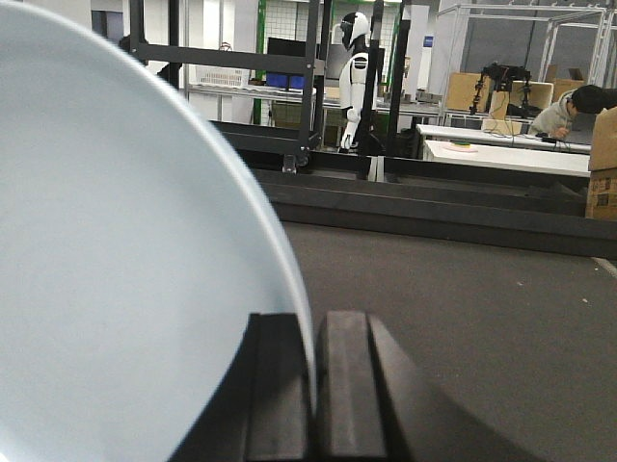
So how far away from us is point (x=513, y=182) in this picture? Tell me briefly.
It's roughly 1898 mm from the lens.

Estimate how far point (x=467, y=246) lies from the plate at (x=124, y=289) in the physical scene. Tell me briefly.
Straight line: 937 mm.

How far is point (x=303, y=126) from me, looking through this camera? Tell me briefly.
Maybe 1759 mm.

Is point (x=429, y=218) located more distant from the camera compared to the plate at (x=124, y=289)? Answer yes or no.
Yes

